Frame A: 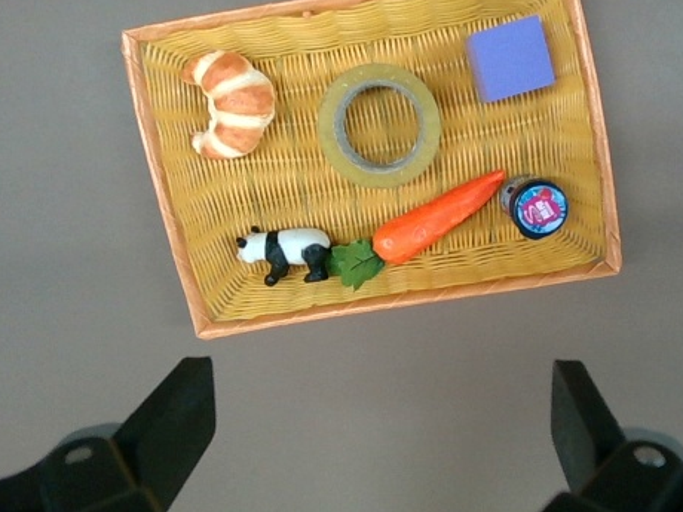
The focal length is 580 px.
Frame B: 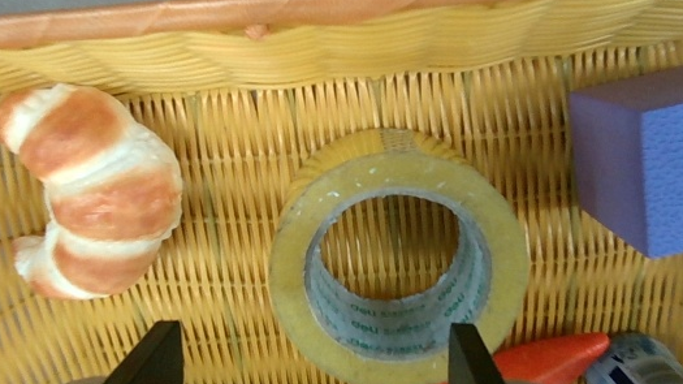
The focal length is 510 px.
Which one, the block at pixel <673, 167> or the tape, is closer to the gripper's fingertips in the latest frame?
The tape

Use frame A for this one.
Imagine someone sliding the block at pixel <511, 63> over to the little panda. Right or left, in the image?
Left

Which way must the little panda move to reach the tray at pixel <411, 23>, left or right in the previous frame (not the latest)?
Right

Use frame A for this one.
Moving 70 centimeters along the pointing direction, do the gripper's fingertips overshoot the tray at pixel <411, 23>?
Yes

